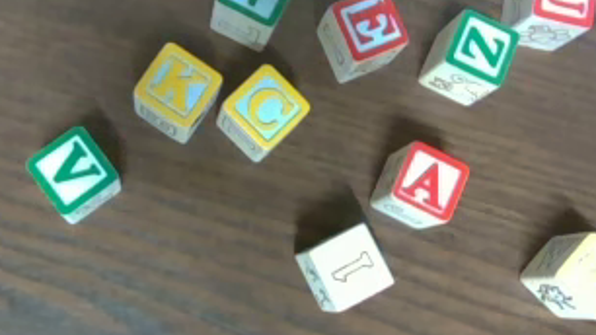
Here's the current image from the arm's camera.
Q: distance between point [544, 291] and point [464, 133] in cm? approx. 8.6 centimetres
Q: distance between point [437, 74] and point [501, 43] in cm? approx. 3.1 centimetres
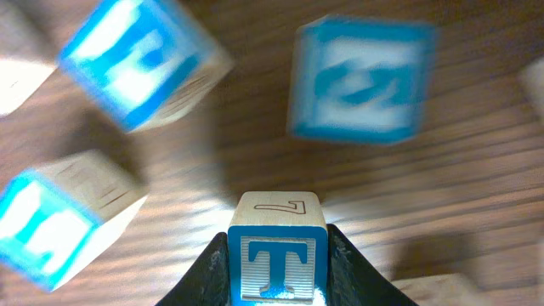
Q: distance between point [108, 270] and point [216, 242] in cm? approx. 7.4 centimetres
Q: distance between point [244, 289] and point [151, 263] in cm? approx. 5.9 centimetres
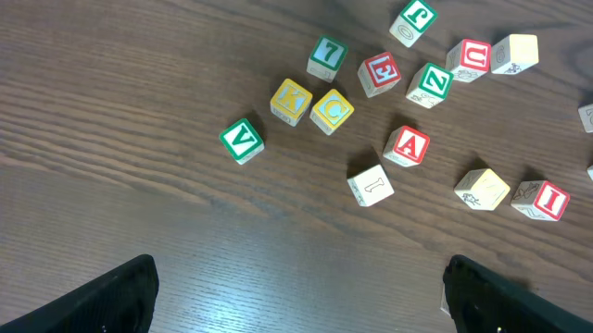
Q: distance between point [329, 148] and point [60, 20] in cm? approx. 30.6 centimetres
Q: distance between point [380, 232] and point [189, 122] in cm? approx. 22.3 centimetres
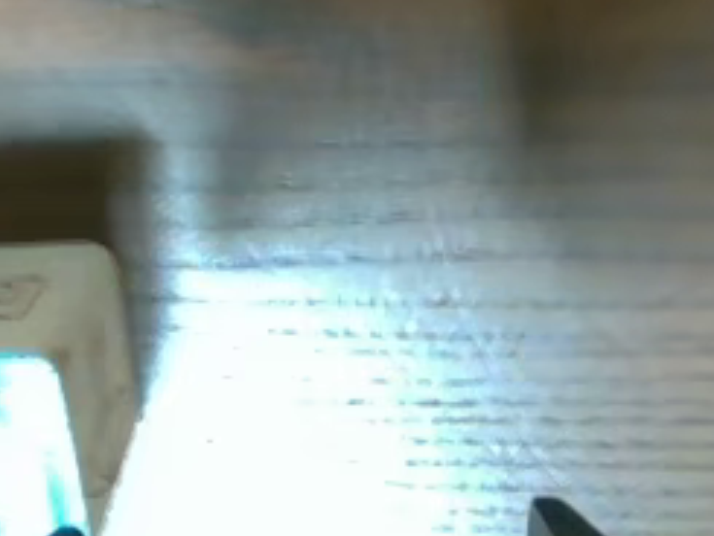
Q: distance between point [21, 310] and point [505, 499] in cm? approx. 7.5 centimetres
Q: distance between point [619, 228] and point [103, 208] in cm? approx. 6.7 centimetres
